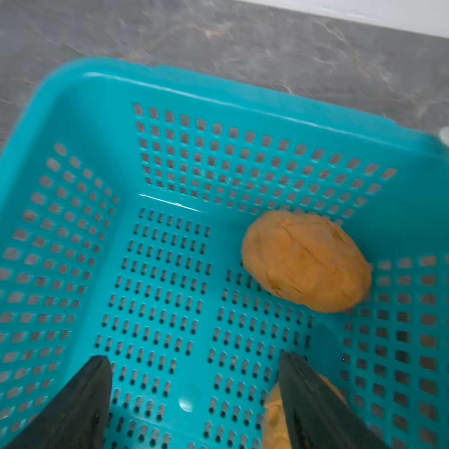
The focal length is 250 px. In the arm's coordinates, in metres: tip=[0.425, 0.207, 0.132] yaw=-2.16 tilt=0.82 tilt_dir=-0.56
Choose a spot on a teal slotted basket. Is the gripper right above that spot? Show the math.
Teal slotted basket: pixel (76, 233)
Going straight down, the gripper lands at: (199, 343)
Error right in the picture ~ -0.089 m
Error up in the picture ~ 0.070 m
Picture right, in the arm's axes = (cos(yaw), sin(yaw)) = (cos(-2.16), sin(-2.16)) = (-0.556, -0.831)
Picture up, in the arm's axes = (-sin(yaw), cos(yaw)) = (0.831, -0.556)
Move = error right * picture right + error up * picture up = -0.089 * (-0.556, -0.831) + 0.070 * (0.831, -0.556) = (0.108, 0.035) m
Target = tip + move = (0.425, 0.207) + (0.108, 0.035) = (0.533, 0.242) m
Distance to move = sqrt(0.108**2 + 0.035**2) = 0.114 m
Lined up (within 0.02 m)? 0.114 >= 0.02, so no
